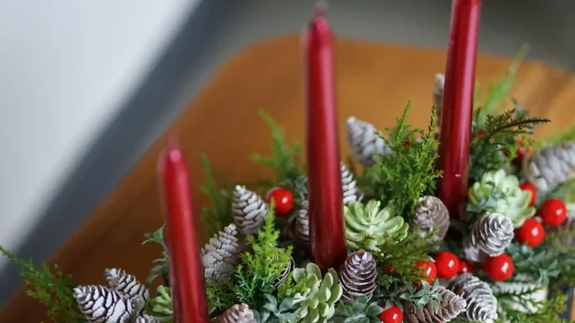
the red taper candle seen at [322, 146] depth (from camera)	694 millimeters
camera depth of the spot at [88, 239]	979 millimeters
the spot at [391, 149] depth estimate	815 millimeters
the spot at [564, 173] z distance from camera	861 millimeters
Distance (the spot at [385, 236], the red taper candle seen at [322, 146])	128 millimeters
